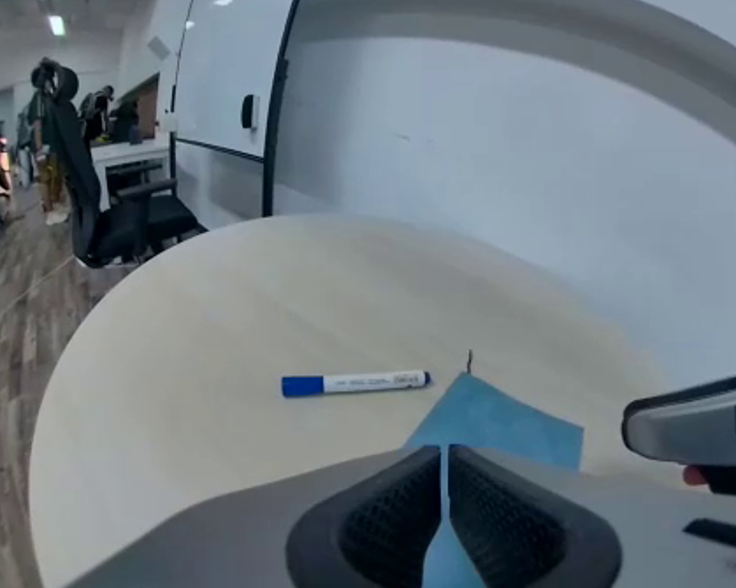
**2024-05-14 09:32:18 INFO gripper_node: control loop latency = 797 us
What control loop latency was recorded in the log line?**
797 us

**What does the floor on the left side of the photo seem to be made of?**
It seems to be made of wood or wood-look planks.

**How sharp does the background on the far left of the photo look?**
Rather soft and blurry

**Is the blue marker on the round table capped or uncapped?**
Capped

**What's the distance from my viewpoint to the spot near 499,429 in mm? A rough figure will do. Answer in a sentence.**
It's 213 millimetres away.

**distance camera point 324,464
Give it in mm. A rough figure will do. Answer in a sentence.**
Point 324,464 sits about 190 millimetres away.

